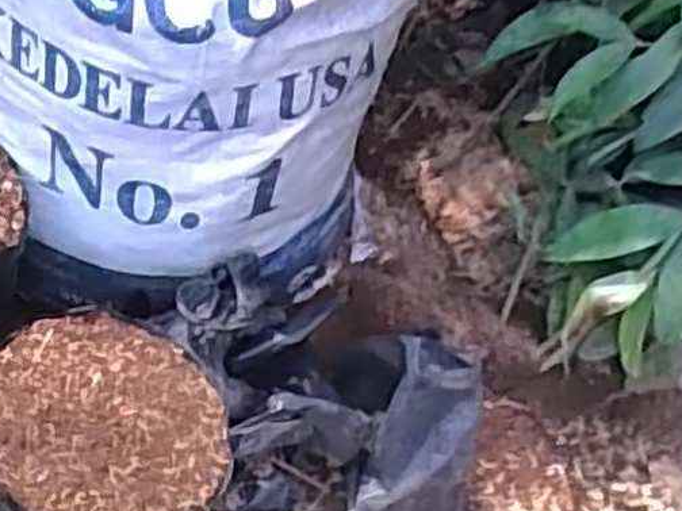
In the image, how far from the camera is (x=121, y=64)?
645 millimetres

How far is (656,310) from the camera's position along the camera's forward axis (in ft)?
2.675

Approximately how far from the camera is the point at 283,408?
0.716 m

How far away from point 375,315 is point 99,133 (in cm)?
32.8

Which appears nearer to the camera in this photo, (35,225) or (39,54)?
(39,54)

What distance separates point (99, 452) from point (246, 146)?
25.8 centimetres

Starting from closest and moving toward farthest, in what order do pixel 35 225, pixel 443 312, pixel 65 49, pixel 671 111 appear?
pixel 65 49, pixel 35 225, pixel 671 111, pixel 443 312

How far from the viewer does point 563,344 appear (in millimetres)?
899

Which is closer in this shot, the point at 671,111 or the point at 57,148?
the point at 57,148

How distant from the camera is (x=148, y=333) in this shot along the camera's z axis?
0.642 metres

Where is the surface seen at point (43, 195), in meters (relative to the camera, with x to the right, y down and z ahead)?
(-0.230, -0.050, 0.716)

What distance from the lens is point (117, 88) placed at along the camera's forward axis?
657 millimetres

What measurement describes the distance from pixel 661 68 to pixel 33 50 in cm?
46.1

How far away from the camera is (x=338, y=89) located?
28.76 inches

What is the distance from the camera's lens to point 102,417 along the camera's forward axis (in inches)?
23.13

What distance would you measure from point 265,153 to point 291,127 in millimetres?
25

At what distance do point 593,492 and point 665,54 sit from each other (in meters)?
0.360

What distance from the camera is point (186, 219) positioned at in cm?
72.5

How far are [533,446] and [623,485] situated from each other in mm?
78

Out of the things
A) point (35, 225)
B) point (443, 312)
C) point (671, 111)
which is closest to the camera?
point (35, 225)

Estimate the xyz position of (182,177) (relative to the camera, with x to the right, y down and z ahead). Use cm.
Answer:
(-11.9, -5.9, 70.8)

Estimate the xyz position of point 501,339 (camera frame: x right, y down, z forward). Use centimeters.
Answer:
(13.1, 7.7, 91.0)
